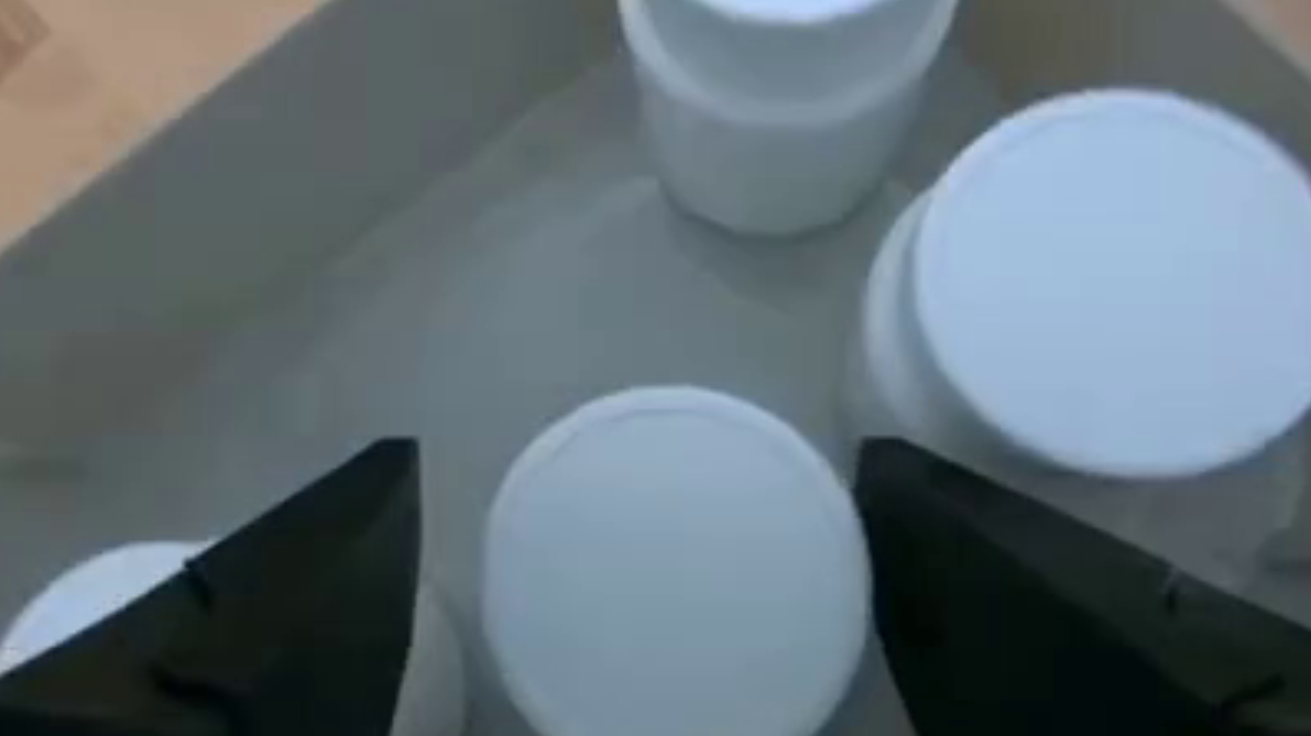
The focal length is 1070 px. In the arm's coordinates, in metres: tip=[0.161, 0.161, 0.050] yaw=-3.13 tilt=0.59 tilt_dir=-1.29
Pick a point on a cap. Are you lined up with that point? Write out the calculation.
Cap: at (675, 592)
Going straight down, the gripper lands at: (633, 475)
Gap right in the image ≈ 0.005 m
Gap up in the image ≈ -0.011 m
Image right, in the arm's axes = (cos(yaw), sin(yaw)) = (cos(-3.13), sin(-3.13)) = (-1.000, -0.012)
Image up, in the arm's axes = (-sin(yaw), cos(yaw)) = (0.012, -1.000)
Move = gap right * image right + gap up * image up = 0.005 * (-1.000, -0.012) + (-0.011) * (0.012, -1.000) = (-0.005, 0.011) m
Goal = tip + move = (0.161, 0.161) + (-0.005, 0.011) = (0.156, 0.172) m
Length of the move = sqrt((-0.005)^2 + 0.011^2) = 0.012 m
Lined up (within 0.02 m)? 0.012 < 0.02, so yes
